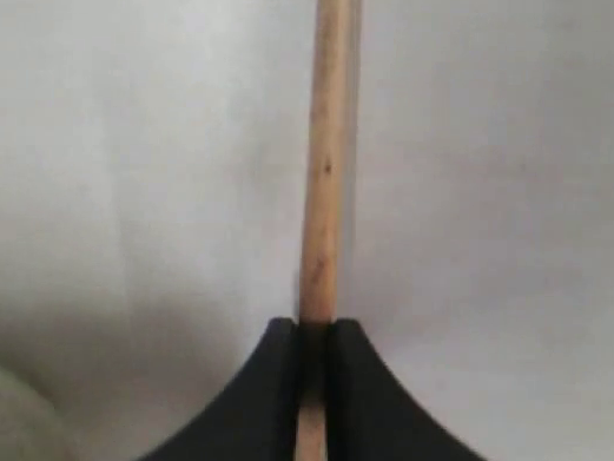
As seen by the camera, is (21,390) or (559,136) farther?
(21,390)

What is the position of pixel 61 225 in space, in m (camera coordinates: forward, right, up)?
(0.134, -0.057, 0.001)

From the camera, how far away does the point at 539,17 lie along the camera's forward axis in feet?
0.33

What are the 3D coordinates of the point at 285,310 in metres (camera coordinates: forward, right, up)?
(0.135, -0.005, -0.019)

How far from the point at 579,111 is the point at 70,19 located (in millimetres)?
98

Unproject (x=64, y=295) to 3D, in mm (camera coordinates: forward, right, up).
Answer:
(142, -59, -16)

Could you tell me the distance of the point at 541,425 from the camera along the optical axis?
0.449 ft

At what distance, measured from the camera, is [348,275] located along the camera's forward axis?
0.421 feet

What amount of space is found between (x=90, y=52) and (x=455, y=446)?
3.84 inches

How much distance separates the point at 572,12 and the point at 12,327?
0.14m

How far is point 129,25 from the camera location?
112 mm

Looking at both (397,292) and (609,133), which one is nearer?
(609,133)

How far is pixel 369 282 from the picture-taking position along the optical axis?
0.13 metres

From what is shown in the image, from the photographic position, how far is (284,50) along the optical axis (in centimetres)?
11.0

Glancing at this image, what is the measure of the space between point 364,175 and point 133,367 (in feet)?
0.26

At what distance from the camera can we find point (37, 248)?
5.41 inches

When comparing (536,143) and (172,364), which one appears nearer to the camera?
(536,143)

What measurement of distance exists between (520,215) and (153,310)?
3.37 inches

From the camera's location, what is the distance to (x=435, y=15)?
104mm

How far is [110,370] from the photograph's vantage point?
5.90 inches
